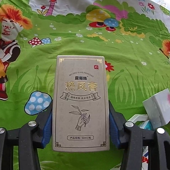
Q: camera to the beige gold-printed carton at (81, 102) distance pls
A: 100 mm
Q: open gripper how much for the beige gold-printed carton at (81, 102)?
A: 52 mm
